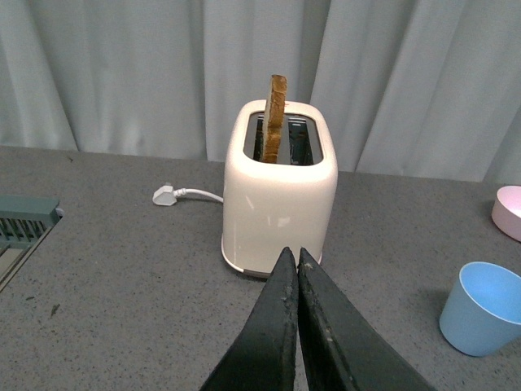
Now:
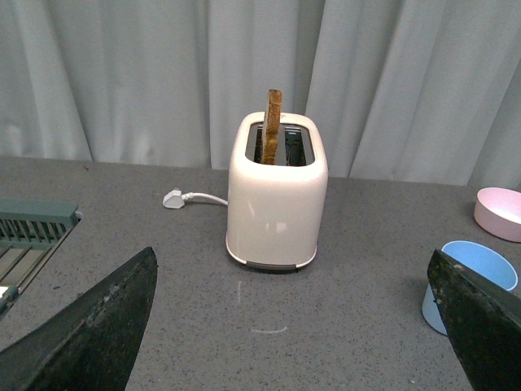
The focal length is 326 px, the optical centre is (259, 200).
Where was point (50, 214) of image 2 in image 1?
[27, 211]
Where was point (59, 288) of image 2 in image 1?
[32, 299]
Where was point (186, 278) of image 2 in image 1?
[176, 288]
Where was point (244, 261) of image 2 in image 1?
[241, 269]
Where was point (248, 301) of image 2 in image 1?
[245, 316]
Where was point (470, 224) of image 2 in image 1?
[487, 225]
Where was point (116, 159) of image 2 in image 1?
[103, 148]
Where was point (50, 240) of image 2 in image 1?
[29, 239]
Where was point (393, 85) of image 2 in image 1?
[409, 72]
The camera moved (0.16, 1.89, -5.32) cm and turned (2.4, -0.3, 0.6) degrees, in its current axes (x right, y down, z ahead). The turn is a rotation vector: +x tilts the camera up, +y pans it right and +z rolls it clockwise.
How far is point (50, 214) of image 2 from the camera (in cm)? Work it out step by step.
In image 1: (27, 211)
Lens distortion: small
Corrected for the turn = (27, 211) rotated by (-2.4, 0.3, -0.6) degrees = (29, 227)
Shift in x = 29 - 50 = -21 px
Pixels from centre = 29 - 259 = -230 px
Depth = (focal length * move right - pixels from centre * move ahead) / shift = (326 * 0.16 - (-230) * (-5.32)) / (-21) = (52.16 - 1223.6) / (-21) = -1171.44 / (-21) = 55.8 cm
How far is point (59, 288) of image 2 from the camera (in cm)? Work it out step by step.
In image 1: (32, 299)
Lens distortion: small
Corrected for the turn = (32, 299) rotated by (-2.4, 0.3, -0.6) degrees = (33, 316)
Shift in y = 316 - 288 = 28 px
Pixels from centre = 316 - 200 = 116 px
Depth = (focal length * move down - pixels from centre * move ahead) / shift = (326 * 1.89 - 116 * (-5.32)) / 28 = (616.14 - (-617.12)) / 28 = 1233.26 / 28 = 44.0 cm
